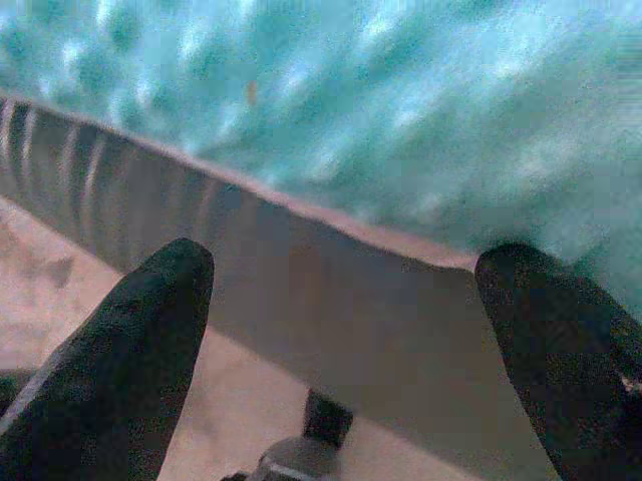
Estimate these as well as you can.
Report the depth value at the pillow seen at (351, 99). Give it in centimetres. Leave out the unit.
7.8

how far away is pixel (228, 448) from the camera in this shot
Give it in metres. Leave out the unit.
0.611

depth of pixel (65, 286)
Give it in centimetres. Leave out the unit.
72.8

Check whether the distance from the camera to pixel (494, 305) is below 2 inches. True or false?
False.

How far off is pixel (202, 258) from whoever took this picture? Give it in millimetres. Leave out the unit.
91

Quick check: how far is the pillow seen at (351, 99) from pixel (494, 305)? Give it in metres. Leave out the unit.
0.054

